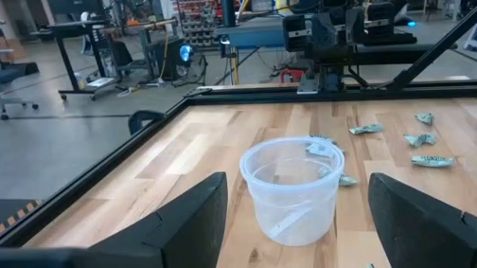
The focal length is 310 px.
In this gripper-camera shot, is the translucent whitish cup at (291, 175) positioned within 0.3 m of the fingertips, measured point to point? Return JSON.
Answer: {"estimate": true}
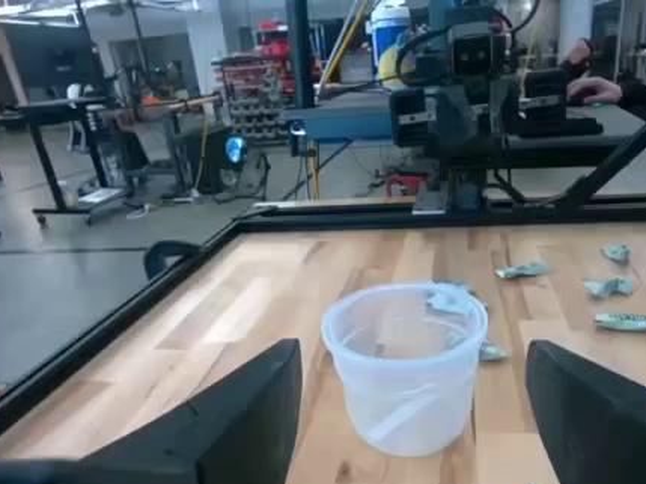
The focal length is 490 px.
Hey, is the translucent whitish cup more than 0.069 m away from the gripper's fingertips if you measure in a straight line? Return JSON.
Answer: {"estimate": true}
